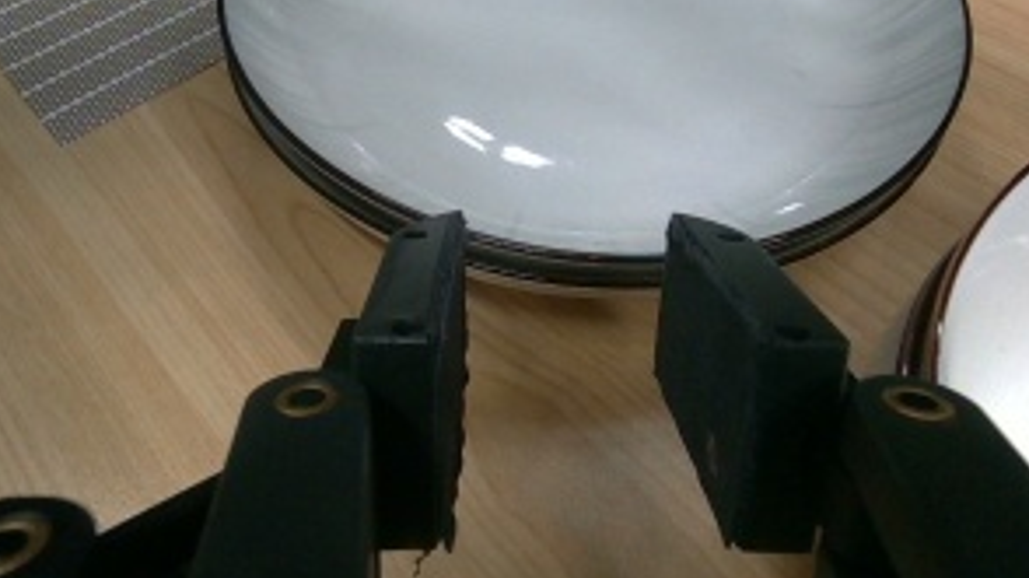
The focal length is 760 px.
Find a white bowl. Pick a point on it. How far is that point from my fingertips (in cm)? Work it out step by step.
Where the fingertips would meet: pixel (548, 288), depth ~ 11.2 cm
White bowl: pixel (586, 26), depth ~ 21.5 cm
Ahead = object depth - fingertip depth = 21.5 - 11.2 = 10.3 cm
Right of the fingertips ~ 1.9 cm
Down from the fingertips ~ -6.8 cm
Distance = sqrt(ahead**2 + right**2 + down**2) = sqrt(10.3**2 + 1.9**2 + (-6.8)**2) = 12.5 cm
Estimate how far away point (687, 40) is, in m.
0.21
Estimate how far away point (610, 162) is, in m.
0.19
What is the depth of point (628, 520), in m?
0.15
